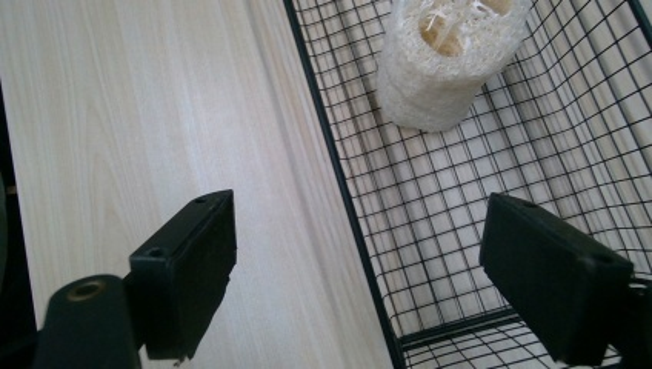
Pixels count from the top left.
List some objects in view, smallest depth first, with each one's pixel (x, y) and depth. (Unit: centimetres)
white loofah sponge: [435, 56], 14.8 cm
black wire basket: [565, 129], 21.2 cm

